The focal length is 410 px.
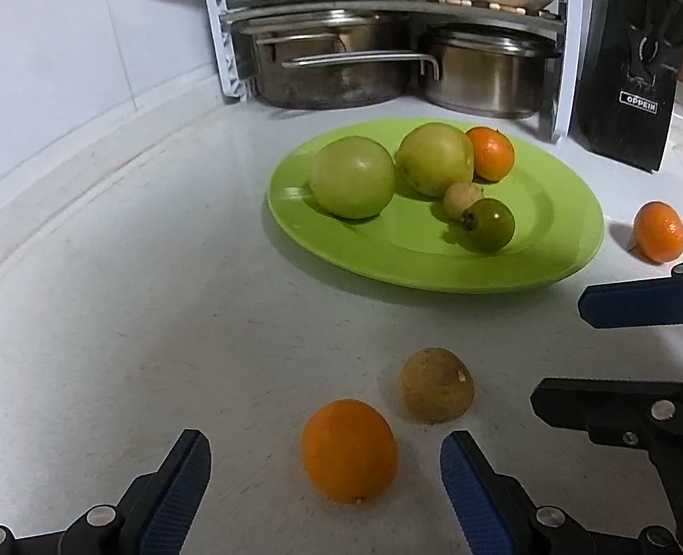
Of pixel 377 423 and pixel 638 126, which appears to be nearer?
pixel 377 423

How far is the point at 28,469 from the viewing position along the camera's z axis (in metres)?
0.132

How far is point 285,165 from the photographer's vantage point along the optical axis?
11.02 inches

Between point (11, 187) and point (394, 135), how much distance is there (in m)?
0.344

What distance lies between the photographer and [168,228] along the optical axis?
26.9 cm

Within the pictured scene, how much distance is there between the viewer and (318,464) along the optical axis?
116 mm

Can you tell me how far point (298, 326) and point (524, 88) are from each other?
1.238ft

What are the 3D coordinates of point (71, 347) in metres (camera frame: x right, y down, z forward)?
(-0.151, 0.035, 0.189)

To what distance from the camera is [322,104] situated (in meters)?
0.429

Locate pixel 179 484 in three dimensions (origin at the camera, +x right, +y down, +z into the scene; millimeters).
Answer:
(-39, 49, 83)

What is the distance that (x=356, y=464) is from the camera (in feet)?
0.371

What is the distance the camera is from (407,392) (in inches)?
5.51

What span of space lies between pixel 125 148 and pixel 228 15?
0.197 meters

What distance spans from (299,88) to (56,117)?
258mm

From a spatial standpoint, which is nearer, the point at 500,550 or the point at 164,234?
the point at 500,550

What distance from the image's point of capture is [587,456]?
12.9 centimetres

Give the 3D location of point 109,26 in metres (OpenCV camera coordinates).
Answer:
(-0.233, -0.272, 0.313)

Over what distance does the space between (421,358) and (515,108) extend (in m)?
0.376

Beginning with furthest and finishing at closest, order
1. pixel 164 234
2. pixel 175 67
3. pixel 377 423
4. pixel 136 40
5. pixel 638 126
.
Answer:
1. pixel 175 67
2. pixel 136 40
3. pixel 638 126
4. pixel 164 234
5. pixel 377 423

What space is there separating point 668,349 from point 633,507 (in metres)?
0.097

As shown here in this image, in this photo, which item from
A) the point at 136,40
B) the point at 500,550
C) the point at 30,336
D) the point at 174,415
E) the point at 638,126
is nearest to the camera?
the point at 500,550

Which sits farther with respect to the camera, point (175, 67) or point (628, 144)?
point (175, 67)

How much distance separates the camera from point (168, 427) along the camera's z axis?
0.151 meters
